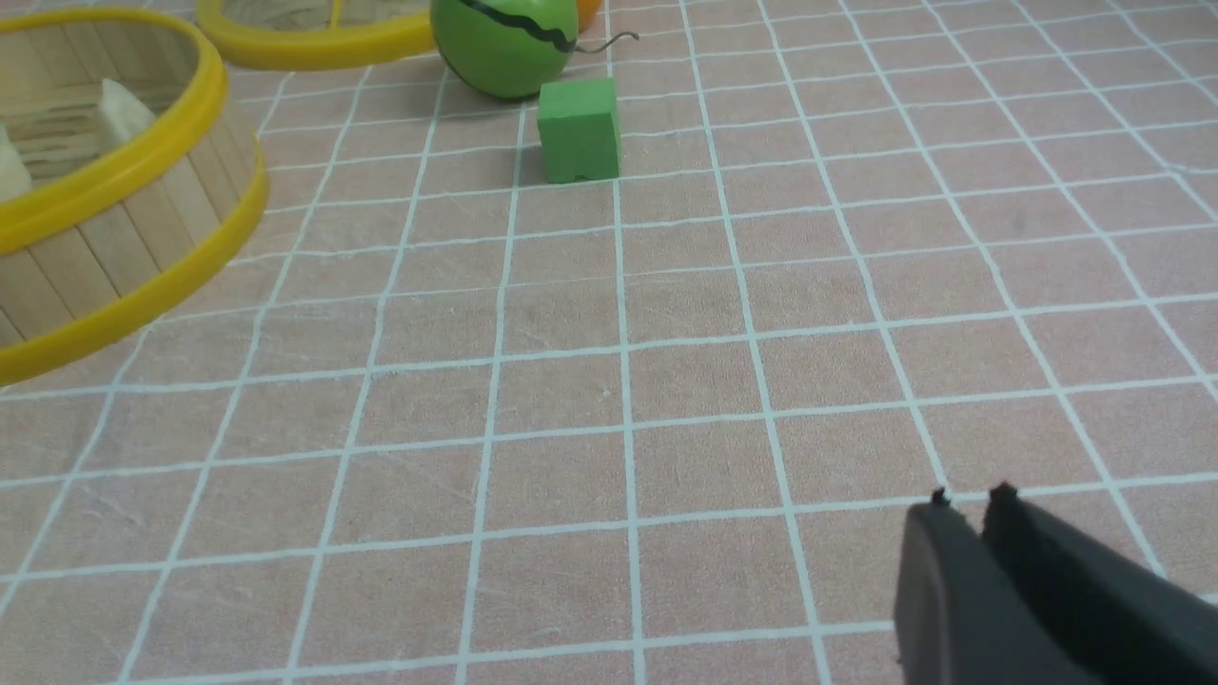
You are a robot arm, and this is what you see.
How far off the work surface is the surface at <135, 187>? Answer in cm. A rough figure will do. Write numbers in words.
five centimetres
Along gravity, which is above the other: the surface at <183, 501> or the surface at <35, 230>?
the surface at <35, 230>
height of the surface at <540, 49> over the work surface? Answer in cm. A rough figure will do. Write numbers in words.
three centimetres
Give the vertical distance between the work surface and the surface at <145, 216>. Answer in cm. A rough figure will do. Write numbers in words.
four centimetres
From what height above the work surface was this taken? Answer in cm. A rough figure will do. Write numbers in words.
twenty-two centimetres
